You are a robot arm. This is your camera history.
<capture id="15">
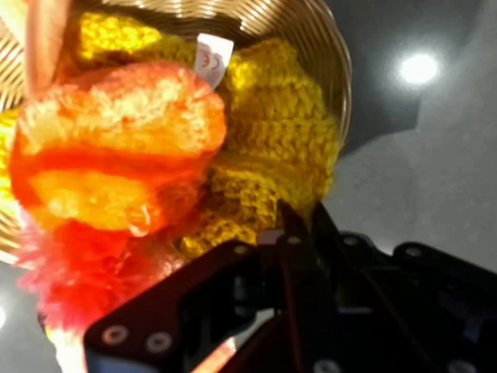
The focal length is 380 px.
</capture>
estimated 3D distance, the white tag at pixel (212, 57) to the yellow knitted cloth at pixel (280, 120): 47 mm
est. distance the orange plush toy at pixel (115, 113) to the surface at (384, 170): 194 mm
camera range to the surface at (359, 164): 274 mm
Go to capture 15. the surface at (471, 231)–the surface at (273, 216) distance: 219 mm
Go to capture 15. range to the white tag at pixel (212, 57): 189 mm
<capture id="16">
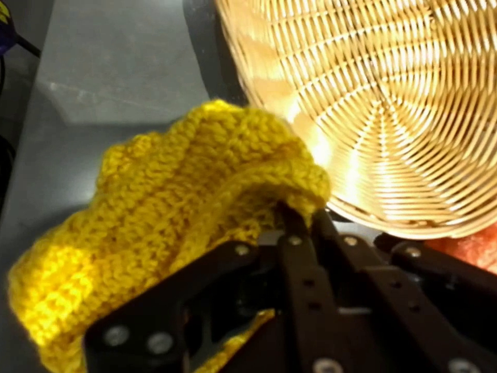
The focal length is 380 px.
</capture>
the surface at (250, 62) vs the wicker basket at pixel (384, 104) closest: the surface at (250, 62)
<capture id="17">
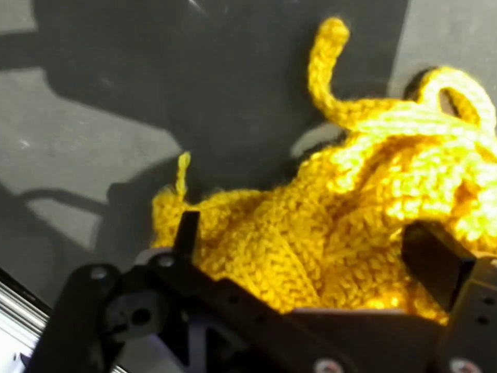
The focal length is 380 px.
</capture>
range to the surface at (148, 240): 215 mm
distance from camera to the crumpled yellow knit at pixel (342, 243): 163 mm
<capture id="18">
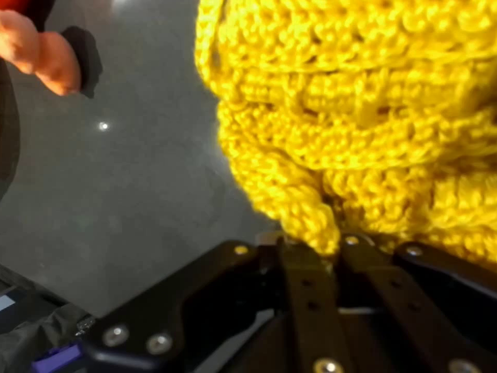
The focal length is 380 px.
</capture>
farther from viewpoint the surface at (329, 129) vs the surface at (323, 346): the surface at (329, 129)
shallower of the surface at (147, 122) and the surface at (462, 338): the surface at (462, 338)
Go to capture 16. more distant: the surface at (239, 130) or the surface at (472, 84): the surface at (472, 84)
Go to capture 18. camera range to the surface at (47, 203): 304 mm
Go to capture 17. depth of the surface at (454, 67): 175 mm
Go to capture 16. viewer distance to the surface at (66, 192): 223 mm
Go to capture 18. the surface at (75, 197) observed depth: 279 mm
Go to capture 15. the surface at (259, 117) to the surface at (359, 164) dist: 117 mm
